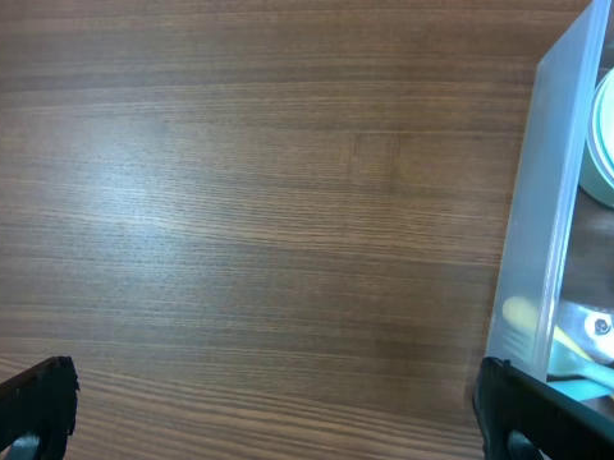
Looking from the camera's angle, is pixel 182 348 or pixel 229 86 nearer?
pixel 182 348

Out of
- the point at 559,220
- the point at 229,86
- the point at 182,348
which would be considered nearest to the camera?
the point at 559,220

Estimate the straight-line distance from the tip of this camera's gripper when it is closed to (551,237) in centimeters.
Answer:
22.0

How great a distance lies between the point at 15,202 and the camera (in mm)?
355

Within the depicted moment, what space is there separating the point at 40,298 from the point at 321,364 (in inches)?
9.81

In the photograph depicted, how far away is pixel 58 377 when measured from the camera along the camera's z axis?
0.084m

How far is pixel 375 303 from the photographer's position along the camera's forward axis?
13.40 inches

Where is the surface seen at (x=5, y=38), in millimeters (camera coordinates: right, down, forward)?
(-287, -183, 374)

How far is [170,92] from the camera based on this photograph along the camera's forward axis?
14.34 inches

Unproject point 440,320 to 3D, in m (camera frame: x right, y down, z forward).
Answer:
(0.106, 0.072, 0.338)

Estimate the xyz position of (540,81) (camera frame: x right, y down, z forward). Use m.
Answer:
(0.186, -0.119, 0.343)

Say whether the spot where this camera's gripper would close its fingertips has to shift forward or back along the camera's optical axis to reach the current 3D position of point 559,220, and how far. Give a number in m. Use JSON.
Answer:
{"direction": "forward", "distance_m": 0.156}

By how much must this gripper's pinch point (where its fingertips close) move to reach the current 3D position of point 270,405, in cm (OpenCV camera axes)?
(-2.2, 10.8, 23.7)

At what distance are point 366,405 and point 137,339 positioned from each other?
0.641 feet

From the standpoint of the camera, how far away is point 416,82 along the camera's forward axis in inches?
14.20

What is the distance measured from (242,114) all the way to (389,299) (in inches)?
7.90

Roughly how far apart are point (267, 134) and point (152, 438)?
0.892 feet

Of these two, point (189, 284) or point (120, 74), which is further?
point (120, 74)

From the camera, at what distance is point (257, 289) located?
34.3 cm

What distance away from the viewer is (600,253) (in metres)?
0.339

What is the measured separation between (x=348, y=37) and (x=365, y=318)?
0.242m

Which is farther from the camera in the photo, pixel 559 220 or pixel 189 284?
pixel 189 284

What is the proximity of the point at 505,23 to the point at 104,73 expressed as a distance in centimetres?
35.8

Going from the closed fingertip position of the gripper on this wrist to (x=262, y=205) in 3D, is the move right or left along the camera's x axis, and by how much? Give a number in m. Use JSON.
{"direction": "left", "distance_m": 0.030}

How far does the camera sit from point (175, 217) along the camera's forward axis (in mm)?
351

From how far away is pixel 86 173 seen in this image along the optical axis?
1.171ft

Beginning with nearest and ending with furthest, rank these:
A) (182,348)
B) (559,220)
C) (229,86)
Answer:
1. (559,220)
2. (182,348)
3. (229,86)
